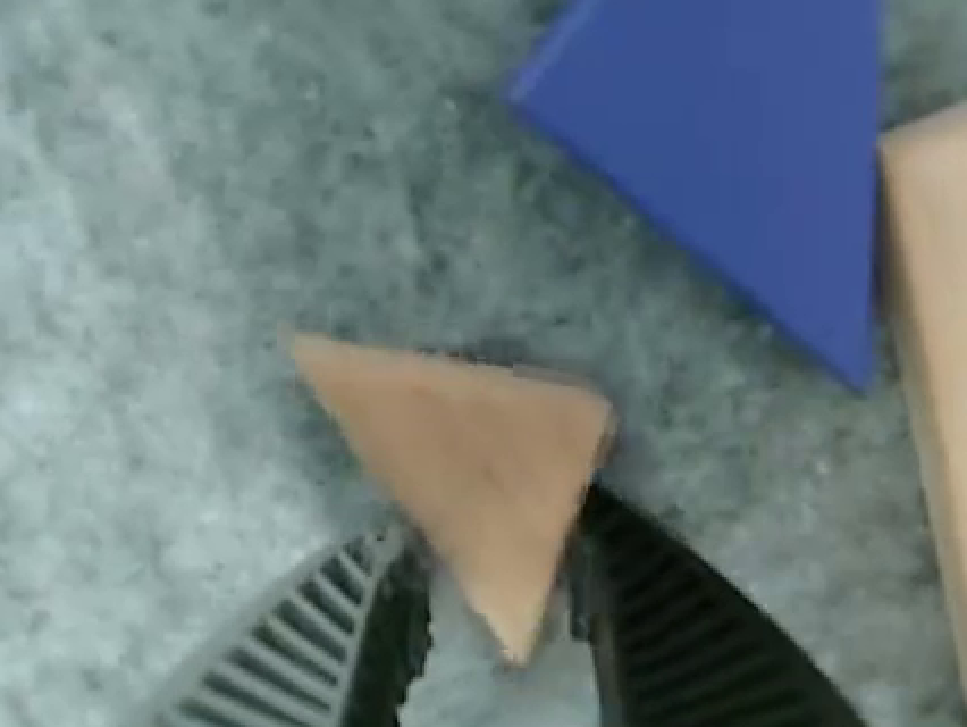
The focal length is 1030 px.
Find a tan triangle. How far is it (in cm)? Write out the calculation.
Location: (486, 450)
Edges: (402, 505), (565, 381)
Size in the image = sqrt((565 - 402)**2 + (505 - 381)**2) = 205 px
True size ~ 2.2 cm
Distance from the camera = focal length * true size / size in the image = 1030 * 2.2 / 205 = 11.1 cm
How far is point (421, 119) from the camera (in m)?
0.104
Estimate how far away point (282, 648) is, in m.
0.098
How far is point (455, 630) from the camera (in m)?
0.127
